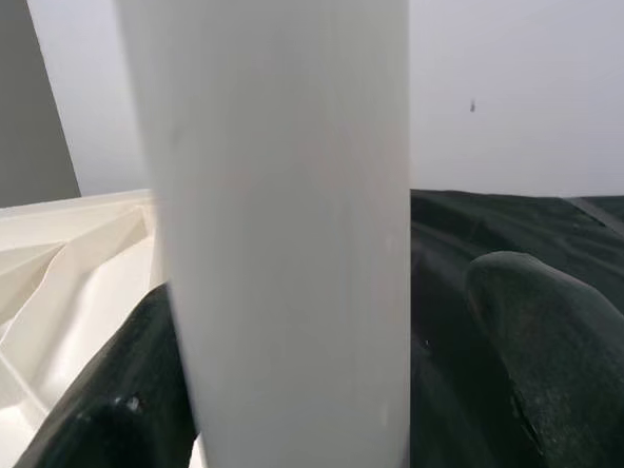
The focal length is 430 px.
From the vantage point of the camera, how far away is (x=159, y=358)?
0.211ft

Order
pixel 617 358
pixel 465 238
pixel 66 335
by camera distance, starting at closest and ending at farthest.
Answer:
pixel 617 358 → pixel 66 335 → pixel 465 238

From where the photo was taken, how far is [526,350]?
75mm

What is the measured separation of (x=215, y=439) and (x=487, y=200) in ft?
1.347

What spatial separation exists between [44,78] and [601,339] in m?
0.601

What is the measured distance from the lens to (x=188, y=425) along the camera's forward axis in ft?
0.221

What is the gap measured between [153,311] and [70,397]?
0.016 metres

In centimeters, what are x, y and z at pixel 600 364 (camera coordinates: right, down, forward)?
(4.1, 1.9, 6.0)

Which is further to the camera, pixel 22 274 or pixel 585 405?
pixel 22 274

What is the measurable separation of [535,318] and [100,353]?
0.072 m

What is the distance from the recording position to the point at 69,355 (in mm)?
237

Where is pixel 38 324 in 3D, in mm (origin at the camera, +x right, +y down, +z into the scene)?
(-167, 55, 261)

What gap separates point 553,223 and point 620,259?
7.6cm

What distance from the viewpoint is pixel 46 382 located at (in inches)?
8.53

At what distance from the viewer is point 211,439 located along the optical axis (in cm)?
7.0

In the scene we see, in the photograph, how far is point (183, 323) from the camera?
2.83 inches

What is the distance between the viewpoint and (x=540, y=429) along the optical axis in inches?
2.72

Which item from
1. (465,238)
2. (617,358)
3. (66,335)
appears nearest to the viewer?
(617,358)

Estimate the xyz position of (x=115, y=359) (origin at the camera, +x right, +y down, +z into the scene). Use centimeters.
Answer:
(-2.9, 1.9, 6.3)

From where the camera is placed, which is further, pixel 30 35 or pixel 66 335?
pixel 30 35

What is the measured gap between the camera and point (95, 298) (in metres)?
0.288
